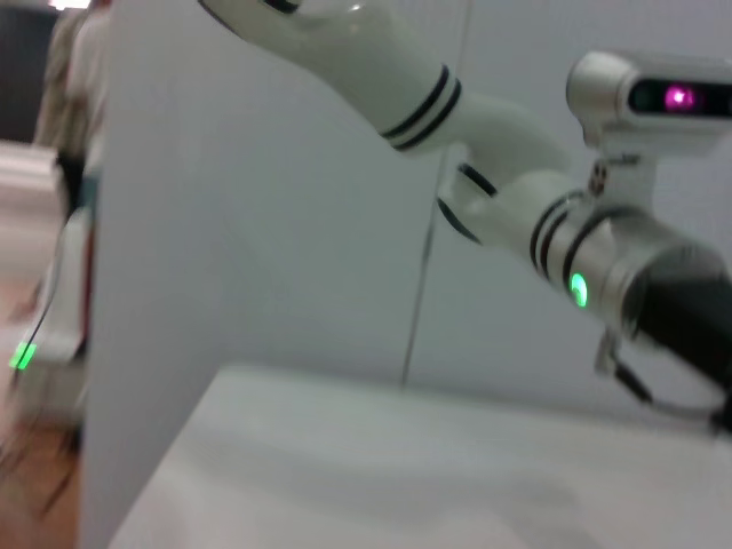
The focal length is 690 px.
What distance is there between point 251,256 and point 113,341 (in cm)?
20.1

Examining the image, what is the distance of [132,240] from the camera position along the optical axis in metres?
0.820

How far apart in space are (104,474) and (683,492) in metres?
0.674

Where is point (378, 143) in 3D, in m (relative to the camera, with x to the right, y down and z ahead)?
(0.005, -0.151, 0.783)

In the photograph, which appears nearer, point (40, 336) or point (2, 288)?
point (40, 336)

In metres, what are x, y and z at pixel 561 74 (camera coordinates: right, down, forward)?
(0.205, -0.221, 0.762)

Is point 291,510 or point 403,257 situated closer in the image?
point 291,510

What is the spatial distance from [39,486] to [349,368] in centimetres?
120.0

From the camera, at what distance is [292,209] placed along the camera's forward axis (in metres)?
0.804

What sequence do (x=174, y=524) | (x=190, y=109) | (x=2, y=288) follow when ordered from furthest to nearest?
(x=2, y=288), (x=190, y=109), (x=174, y=524)

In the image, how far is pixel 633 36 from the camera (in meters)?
0.755

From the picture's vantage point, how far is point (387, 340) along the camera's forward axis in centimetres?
83.1

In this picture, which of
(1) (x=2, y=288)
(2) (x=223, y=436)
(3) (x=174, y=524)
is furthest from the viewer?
(1) (x=2, y=288)

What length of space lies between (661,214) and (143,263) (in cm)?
60.2

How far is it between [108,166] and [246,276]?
0.202m

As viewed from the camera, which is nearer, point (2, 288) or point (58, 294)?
point (58, 294)

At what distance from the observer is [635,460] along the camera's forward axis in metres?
0.723

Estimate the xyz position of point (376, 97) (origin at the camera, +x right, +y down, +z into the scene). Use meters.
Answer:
(0.002, -0.122, 0.473)

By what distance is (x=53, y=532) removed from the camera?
150.8 centimetres

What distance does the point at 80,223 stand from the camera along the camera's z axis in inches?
75.97

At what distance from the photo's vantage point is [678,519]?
0.609 metres

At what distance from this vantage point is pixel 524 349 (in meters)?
0.821

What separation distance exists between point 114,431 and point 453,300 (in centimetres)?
45.3
